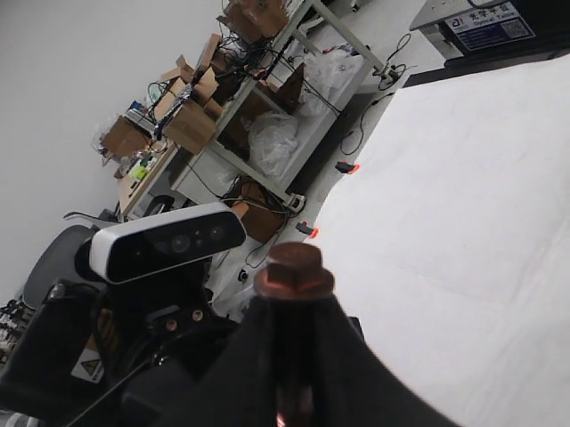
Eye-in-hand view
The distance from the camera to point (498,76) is 57 centimetres.
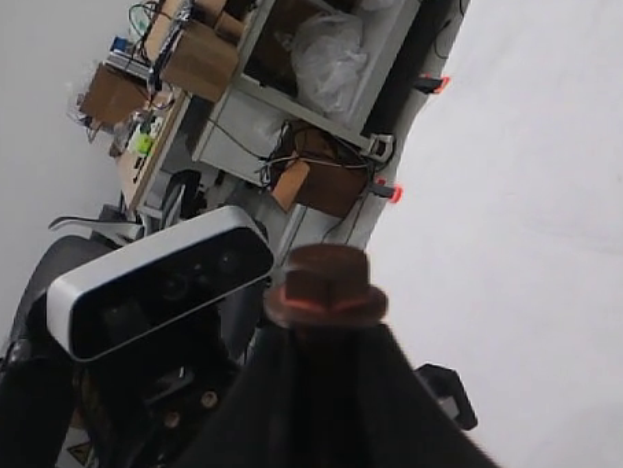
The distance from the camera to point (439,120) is 69 centimetres.
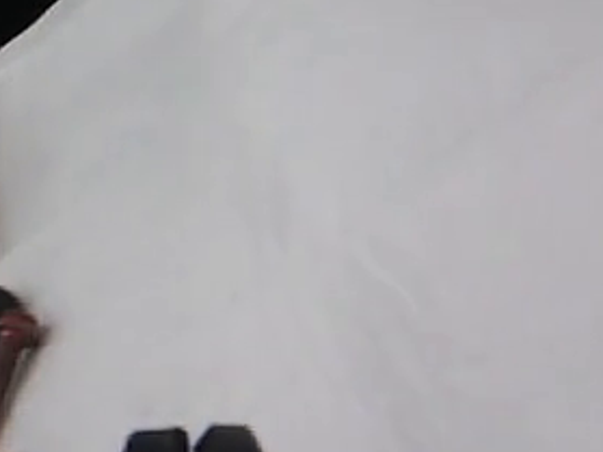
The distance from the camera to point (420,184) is 34 centimetres.
